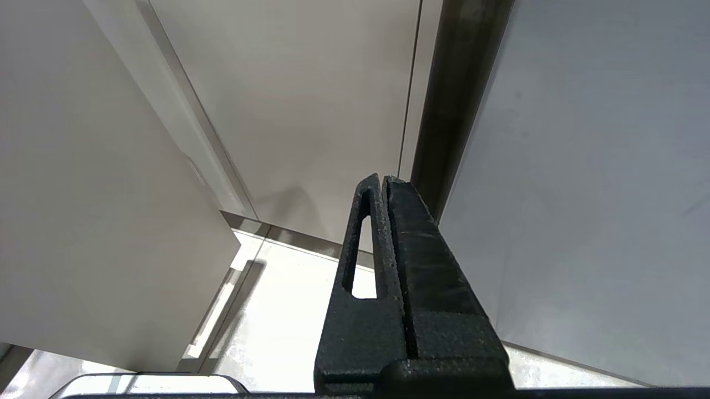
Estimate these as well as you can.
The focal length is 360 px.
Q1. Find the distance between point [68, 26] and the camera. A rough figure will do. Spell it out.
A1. thirty-four centimetres

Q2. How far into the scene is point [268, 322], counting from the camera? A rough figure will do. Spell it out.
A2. eighty-two centimetres

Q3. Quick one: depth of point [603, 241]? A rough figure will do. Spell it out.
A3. thirty-seven centimetres

